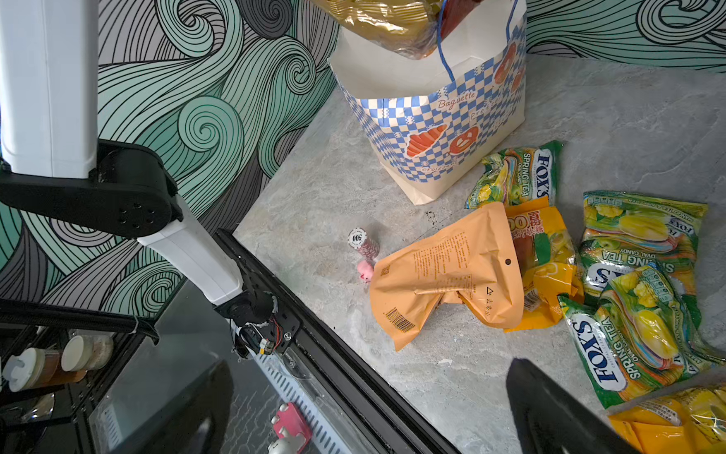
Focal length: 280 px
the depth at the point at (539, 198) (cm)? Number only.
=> 43.7
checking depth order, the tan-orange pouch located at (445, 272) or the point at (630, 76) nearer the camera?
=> tan-orange pouch located at (445, 272)
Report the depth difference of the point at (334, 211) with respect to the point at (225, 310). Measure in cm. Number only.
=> 15.5
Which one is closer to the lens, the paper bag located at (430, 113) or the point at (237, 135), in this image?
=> paper bag located at (430, 113)
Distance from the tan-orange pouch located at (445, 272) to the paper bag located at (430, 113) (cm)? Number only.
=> 21.9
